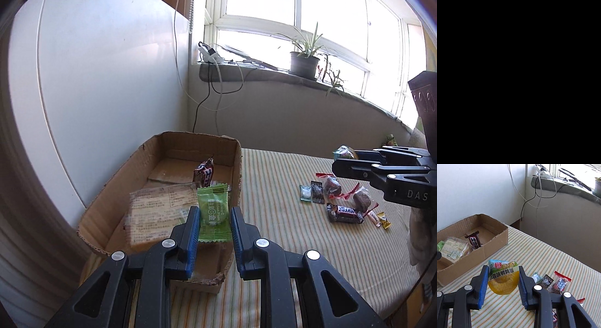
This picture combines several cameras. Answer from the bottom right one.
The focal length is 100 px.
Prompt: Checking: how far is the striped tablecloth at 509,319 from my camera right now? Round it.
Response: 0.17 m

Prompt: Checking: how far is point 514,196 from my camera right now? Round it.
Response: 0.56 m

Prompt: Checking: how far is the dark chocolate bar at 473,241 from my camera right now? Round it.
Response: 0.26 m

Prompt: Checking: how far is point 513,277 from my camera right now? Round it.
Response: 0.10 m

